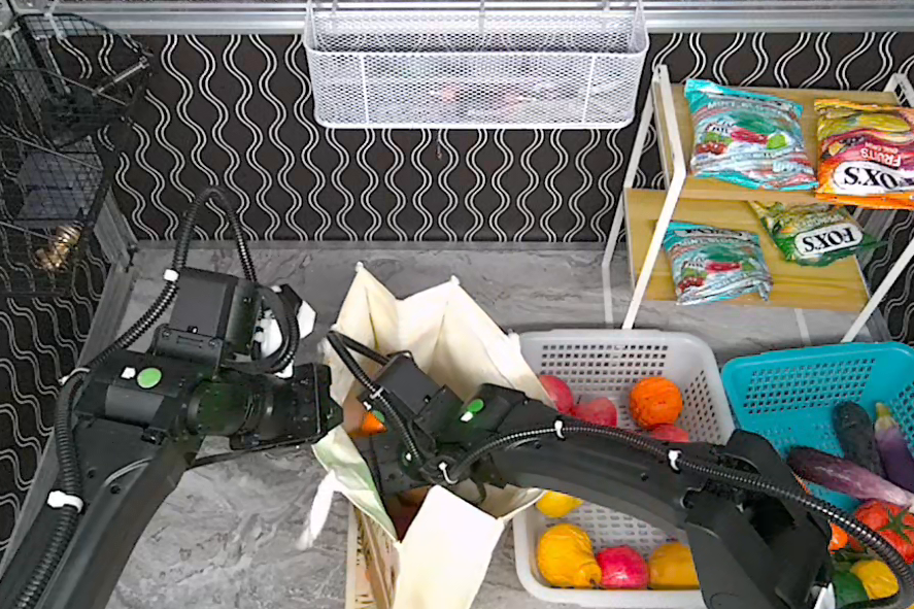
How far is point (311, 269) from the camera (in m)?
1.207
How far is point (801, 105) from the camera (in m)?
0.890
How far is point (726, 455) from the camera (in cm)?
54.0
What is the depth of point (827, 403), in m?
1.023
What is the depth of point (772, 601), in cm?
51.4
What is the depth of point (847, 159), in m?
0.807
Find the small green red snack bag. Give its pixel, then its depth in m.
(708, 263), 0.933 m
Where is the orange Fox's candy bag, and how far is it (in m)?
(868, 155), 0.806 m
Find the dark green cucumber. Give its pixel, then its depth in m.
(861, 438), 0.974 m
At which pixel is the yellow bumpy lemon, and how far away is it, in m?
(565, 556), 0.847 m
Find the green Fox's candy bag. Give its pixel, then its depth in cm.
(811, 234), 97.8 cm
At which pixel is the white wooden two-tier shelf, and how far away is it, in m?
(806, 197), 0.803 m
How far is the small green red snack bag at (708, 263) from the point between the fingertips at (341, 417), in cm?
48.6
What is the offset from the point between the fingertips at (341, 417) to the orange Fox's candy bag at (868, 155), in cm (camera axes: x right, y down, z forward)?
54.5, -27.0, 4.8
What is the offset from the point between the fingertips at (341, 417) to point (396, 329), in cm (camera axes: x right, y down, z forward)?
4.8, -8.7, 7.9
